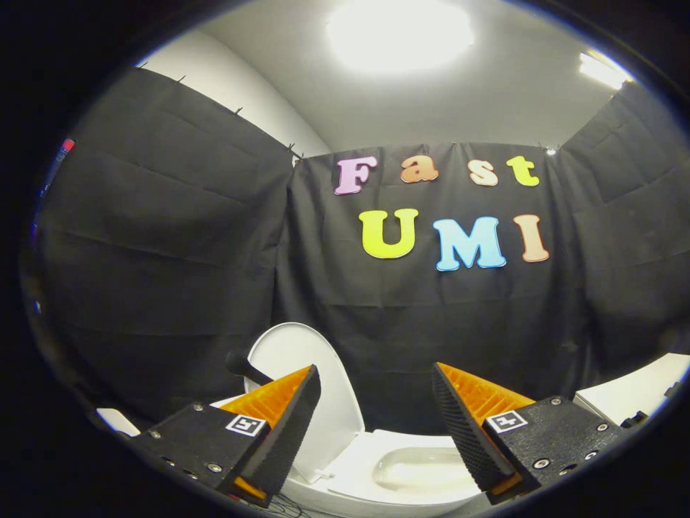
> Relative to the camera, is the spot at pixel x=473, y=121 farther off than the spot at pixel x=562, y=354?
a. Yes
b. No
a.
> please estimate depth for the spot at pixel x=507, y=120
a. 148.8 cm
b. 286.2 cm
a.
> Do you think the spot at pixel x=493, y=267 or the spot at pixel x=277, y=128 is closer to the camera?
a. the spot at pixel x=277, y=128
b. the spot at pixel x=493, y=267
b.
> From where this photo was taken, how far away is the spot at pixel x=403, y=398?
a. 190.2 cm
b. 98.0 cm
b.
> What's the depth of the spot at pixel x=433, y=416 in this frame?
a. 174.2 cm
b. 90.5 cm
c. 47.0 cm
b.
